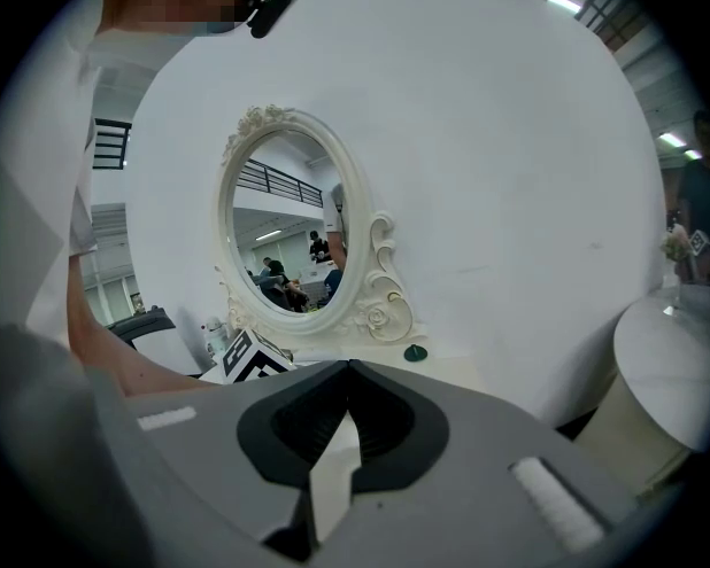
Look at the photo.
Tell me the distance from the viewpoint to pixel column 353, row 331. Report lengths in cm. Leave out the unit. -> 46.6
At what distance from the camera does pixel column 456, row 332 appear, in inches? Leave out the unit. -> 16.7
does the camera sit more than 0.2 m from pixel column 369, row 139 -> Yes.
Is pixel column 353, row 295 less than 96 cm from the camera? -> Yes.
